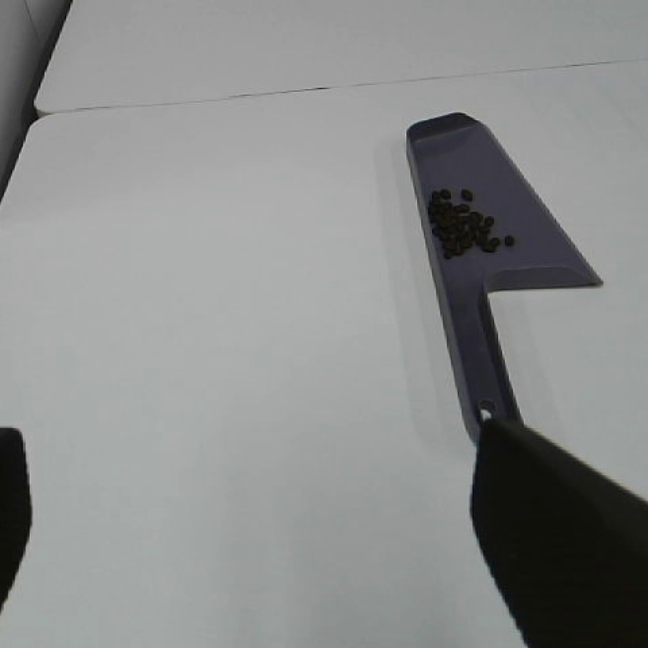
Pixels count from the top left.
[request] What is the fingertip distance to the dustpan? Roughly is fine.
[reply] 17 inches
